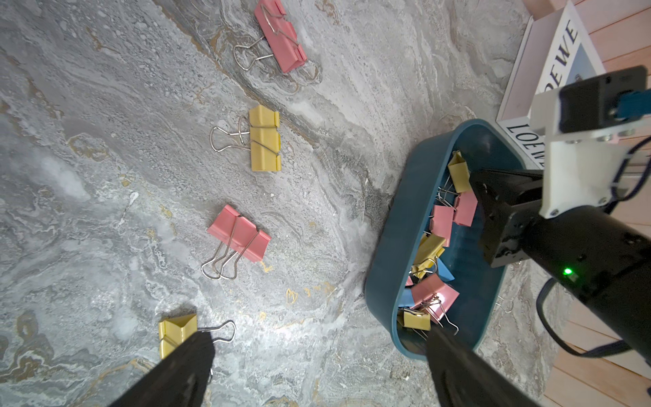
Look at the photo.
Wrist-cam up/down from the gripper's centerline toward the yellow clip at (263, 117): Up
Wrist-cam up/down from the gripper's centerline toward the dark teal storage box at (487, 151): Up
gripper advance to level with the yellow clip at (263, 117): 13.9 centimetres
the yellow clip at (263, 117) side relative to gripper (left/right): Left
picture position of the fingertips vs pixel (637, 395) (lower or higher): Higher
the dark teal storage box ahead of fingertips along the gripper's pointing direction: 21.3 centimetres
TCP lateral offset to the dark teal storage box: 20.4 centimetres to the right
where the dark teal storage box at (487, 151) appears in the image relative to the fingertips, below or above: Above
